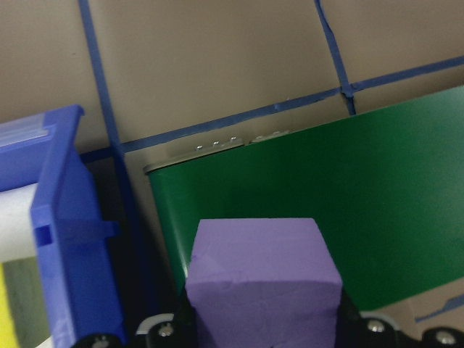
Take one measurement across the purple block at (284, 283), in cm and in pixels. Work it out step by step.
Physical span ≈ 5.7 cm
Edge pixels: (186, 283), (341, 283)
Span in pixels = 341 − 186 = 155 px
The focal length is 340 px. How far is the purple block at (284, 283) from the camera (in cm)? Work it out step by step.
Distance = focal length × physical span ÷ span in pixels = 340 × 5.7 ÷ 155 = 12.5 cm
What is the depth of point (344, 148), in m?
0.271
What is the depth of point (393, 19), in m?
0.370
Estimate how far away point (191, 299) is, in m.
0.128
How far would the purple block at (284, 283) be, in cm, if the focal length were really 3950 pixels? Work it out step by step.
Distance = focal length × physical span ÷ span in pixels = 3950 × 5.7 ÷ 155 = 145.3 cm
